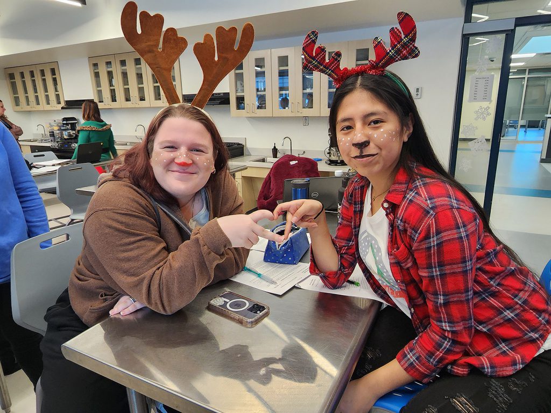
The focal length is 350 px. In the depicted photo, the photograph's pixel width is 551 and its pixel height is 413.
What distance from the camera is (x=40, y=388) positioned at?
3.65 feet

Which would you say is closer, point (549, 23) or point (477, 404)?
point (477, 404)

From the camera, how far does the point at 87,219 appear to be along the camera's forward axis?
0.97m

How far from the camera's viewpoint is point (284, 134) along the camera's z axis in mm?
4766

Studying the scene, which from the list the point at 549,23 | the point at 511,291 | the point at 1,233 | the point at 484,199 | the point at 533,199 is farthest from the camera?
the point at 533,199

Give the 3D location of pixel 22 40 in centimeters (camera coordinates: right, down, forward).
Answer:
(-390, -256, 537)

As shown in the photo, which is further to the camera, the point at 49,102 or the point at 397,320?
the point at 49,102

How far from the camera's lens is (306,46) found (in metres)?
1.08

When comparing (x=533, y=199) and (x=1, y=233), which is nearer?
(x=1, y=233)

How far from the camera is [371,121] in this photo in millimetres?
958

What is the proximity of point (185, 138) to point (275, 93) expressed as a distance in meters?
3.44

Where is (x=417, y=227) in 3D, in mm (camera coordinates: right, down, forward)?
(364, 53, 891)

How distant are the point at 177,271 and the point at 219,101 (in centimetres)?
406

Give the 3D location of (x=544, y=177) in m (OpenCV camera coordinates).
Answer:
(5.00, -0.53, 6.46)

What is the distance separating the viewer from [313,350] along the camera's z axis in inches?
32.1

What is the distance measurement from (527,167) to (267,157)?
19.8 feet

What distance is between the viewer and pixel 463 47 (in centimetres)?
369

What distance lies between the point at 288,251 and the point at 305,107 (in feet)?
10.5

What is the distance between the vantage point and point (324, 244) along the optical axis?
1181 millimetres

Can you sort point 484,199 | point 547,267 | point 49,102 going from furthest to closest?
point 49,102 > point 484,199 > point 547,267

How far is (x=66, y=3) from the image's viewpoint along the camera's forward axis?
444cm

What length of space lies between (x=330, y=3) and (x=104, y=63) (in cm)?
395

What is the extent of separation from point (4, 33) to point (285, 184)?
20.4 feet
